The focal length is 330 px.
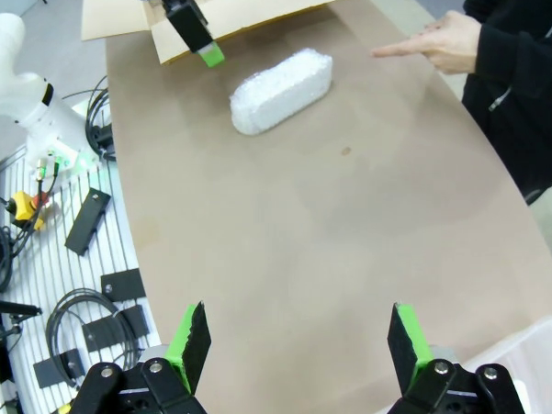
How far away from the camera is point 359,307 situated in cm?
41.4

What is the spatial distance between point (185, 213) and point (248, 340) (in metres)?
0.21

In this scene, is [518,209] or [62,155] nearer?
[518,209]

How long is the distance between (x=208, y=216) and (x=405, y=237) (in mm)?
284

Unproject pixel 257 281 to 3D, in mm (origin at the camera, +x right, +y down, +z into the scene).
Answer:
(-25, 101, 441)

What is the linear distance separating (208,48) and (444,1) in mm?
2197

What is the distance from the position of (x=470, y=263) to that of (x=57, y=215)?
0.86 metres

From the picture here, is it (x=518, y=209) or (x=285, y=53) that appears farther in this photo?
(x=285, y=53)

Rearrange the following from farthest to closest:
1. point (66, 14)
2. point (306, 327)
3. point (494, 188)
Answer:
1. point (66, 14)
2. point (494, 188)
3. point (306, 327)

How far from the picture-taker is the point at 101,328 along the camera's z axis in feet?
1.87

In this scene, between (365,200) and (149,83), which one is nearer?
(365,200)

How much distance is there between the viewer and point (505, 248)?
1.354ft

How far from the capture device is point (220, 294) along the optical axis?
44.1 cm

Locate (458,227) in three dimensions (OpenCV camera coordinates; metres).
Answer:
(0.266, 0.028, 0.433)

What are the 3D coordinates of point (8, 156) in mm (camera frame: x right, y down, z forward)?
(-820, -161, 774)

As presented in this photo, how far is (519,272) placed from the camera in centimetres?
39.7

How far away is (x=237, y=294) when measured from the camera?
17.24 inches

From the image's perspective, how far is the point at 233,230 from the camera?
471mm

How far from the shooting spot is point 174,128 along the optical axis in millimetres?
547

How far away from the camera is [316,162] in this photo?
49.4 centimetres

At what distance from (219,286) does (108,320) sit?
30.6cm

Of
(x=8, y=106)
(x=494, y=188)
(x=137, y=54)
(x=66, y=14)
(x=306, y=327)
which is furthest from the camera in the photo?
(x=66, y=14)

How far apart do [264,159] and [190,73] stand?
0.25 metres
